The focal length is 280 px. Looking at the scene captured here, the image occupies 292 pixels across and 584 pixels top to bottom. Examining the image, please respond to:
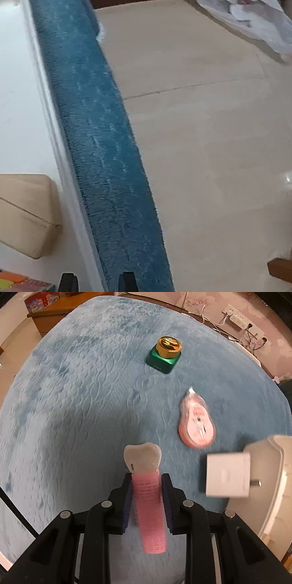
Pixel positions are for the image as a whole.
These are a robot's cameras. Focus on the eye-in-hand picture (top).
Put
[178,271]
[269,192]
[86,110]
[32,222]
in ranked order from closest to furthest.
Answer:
1. [32,222]
2. [86,110]
3. [178,271]
4. [269,192]

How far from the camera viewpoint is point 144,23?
1025mm

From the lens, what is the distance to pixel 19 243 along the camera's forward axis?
13.1 centimetres

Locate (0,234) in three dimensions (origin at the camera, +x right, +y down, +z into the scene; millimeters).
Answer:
(-79, 46, 131)

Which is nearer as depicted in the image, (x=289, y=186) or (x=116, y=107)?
(x=116, y=107)

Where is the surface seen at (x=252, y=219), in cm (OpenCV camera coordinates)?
(37.0, 22.8, 87.4)

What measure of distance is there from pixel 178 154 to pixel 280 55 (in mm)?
692

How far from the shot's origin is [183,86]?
3.171 feet

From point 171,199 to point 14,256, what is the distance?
2.385ft

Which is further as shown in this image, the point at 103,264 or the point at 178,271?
the point at 178,271

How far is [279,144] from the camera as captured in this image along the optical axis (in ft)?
3.166

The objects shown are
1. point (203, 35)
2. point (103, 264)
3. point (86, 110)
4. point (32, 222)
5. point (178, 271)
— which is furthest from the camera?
point (203, 35)

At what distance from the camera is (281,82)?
1.045 m

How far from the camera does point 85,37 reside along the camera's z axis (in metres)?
0.202

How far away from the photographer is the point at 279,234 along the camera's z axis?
87.3 centimetres

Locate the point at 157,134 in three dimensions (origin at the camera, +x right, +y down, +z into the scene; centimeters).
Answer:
(3.6, -3.6, 90.3)

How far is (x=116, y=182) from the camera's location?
0.562 feet

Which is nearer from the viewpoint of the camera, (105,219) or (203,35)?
(105,219)

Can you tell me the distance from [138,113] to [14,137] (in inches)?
29.73

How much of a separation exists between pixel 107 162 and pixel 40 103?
61mm

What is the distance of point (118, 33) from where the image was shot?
99.7 cm

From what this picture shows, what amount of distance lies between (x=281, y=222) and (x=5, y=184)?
965 millimetres

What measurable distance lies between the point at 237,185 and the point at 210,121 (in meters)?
0.230
